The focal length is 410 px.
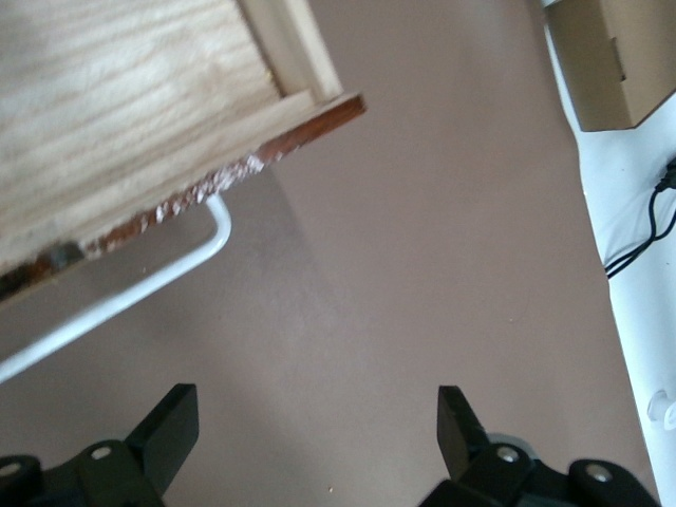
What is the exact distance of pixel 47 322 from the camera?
313 mm

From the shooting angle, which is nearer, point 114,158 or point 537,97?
point 114,158

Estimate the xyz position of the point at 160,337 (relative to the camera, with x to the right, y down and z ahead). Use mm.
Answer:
(-155, 68, 350)

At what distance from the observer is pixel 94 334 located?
1.075ft

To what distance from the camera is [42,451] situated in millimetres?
324

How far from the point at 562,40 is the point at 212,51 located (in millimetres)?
441

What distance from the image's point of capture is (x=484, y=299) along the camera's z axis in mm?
505

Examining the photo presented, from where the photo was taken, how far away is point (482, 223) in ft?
1.588

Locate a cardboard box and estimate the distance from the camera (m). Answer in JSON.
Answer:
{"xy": [618, 59], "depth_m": 0.451}

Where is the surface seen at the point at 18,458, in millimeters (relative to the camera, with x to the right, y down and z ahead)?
(-85, 53, 107)

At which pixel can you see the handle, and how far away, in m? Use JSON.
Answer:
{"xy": [158, 278], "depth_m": 0.342}

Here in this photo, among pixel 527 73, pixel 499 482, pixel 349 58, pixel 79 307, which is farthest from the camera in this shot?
pixel 527 73

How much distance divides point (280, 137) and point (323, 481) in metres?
0.395

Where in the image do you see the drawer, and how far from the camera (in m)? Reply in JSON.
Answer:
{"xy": [127, 107], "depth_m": 0.217}

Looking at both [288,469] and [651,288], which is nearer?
[288,469]

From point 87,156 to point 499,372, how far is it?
0.512m

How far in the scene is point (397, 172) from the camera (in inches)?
16.74

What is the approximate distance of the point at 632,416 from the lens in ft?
2.285

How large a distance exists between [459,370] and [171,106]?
0.431m

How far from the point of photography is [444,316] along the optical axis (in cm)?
48.1
